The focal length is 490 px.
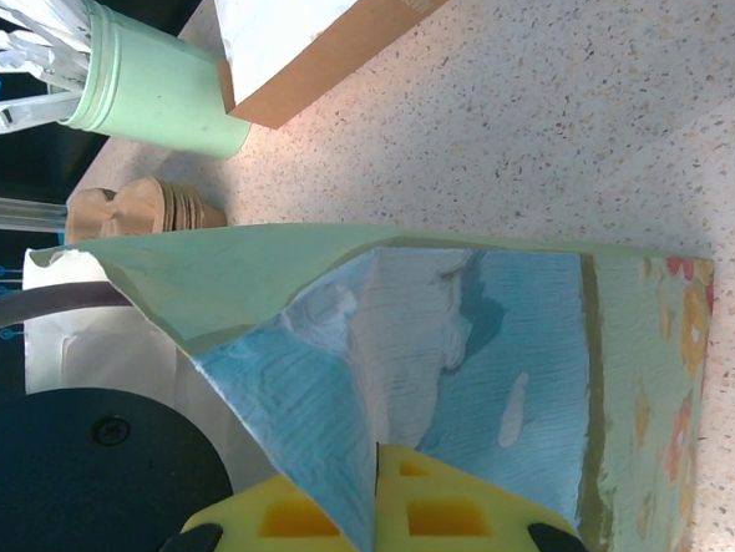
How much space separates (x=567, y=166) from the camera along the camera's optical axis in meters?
0.30

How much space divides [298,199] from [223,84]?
125mm

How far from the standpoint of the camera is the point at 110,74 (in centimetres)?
39.8

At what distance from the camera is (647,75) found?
273 mm

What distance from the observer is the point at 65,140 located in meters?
0.74

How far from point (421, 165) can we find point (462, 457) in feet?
0.93

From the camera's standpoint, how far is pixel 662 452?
20.5 centimetres

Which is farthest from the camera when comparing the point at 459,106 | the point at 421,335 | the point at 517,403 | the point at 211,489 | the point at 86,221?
the point at 86,221

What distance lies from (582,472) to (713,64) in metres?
0.23

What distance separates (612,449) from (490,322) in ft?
0.26

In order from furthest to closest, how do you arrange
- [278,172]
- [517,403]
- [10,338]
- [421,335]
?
[10,338], [278,172], [517,403], [421,335]

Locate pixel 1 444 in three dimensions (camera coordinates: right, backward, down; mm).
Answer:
(-62, -81, 29)

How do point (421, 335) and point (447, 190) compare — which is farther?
point (447, 190)

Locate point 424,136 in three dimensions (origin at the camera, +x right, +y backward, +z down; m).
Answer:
(0.042, -0.368, -0.104)

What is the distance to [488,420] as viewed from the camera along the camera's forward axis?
12.4 cm

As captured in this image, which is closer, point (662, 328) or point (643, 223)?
point (662, 328)

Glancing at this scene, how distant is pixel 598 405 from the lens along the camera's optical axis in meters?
0.16

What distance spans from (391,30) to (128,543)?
0.38 metres

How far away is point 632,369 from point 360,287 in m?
0.14

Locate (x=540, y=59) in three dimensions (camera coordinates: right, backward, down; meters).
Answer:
(0.110, -0.312, -0.138)

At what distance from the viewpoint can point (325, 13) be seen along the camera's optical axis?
0.37 meters

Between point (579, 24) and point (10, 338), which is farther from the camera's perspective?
point (10, 338)

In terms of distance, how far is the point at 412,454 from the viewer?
0.08 metres
